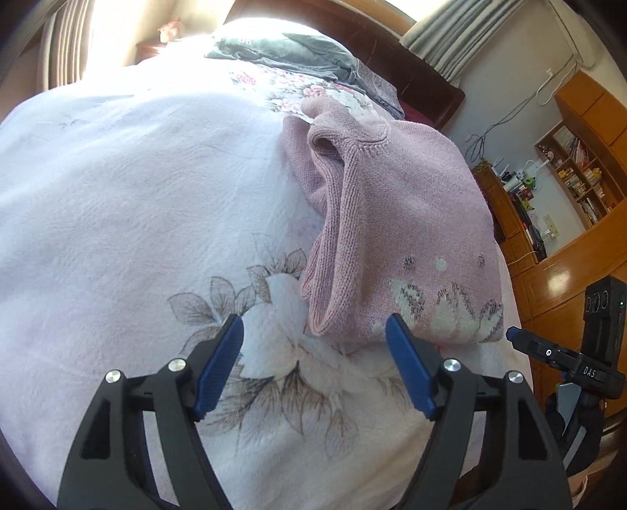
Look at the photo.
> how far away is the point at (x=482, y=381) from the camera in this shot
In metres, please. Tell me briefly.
0.063 m, roughly.
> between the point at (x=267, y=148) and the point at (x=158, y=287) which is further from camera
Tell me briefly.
the point at (x=267, y=148)
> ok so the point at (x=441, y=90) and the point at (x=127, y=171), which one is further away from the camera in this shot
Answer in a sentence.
The point at (x=441, y=90) is the more distant one.
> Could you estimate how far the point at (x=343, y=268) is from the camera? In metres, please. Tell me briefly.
0.156 m from the camera.
